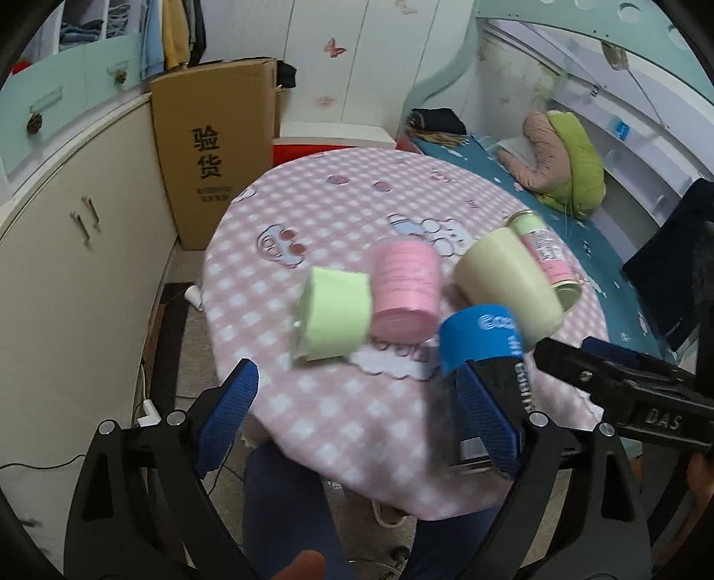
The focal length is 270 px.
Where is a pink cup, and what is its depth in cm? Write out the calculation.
Position in the image: (405, 264)
Opposite edges: (405, 343), (406, 236)
Apparent span = √((406 - 405)² + (343 - 236)²) = 107 px
Physical span ≈ 8.7 cm
Depth = focal length · physical span / apparent span = 270 · 8.7 / 107 = 22.0 cm
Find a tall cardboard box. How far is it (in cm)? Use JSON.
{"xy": [214, 113], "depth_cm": 70.7}
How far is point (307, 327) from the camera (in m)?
0.16
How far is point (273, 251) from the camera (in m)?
0.27
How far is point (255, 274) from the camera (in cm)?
24.7
